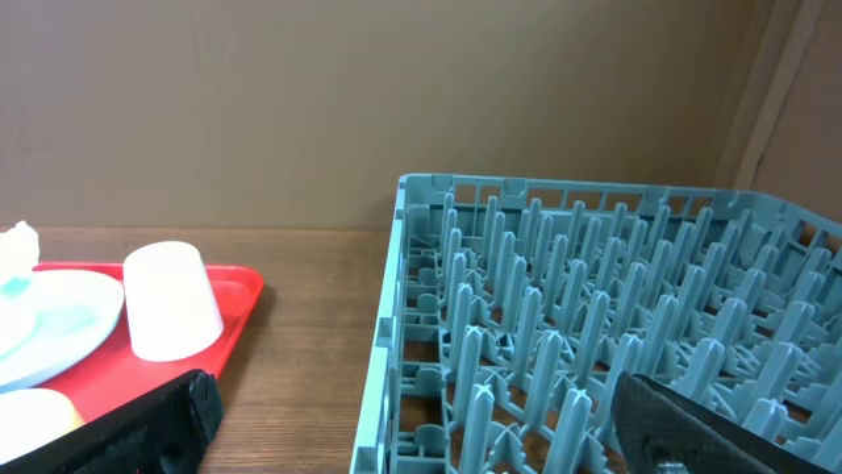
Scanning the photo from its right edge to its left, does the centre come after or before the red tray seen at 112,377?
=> Before.
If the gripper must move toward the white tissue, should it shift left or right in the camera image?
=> Left.
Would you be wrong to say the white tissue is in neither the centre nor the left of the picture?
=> Yes.
